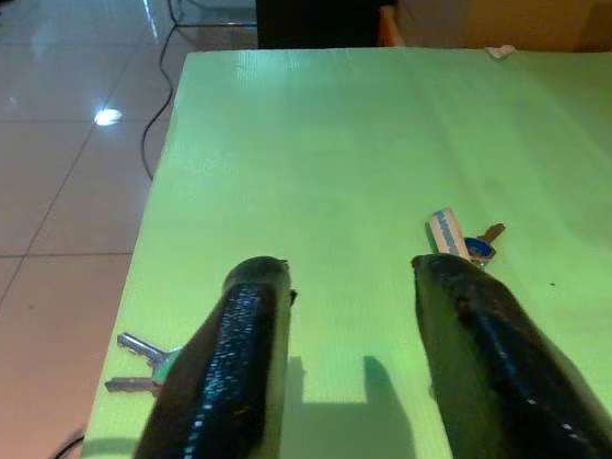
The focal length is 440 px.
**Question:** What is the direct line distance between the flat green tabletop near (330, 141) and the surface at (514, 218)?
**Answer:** 142 millimeters

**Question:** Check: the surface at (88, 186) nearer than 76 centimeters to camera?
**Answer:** no

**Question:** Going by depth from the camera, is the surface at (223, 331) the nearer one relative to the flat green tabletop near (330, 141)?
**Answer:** yes

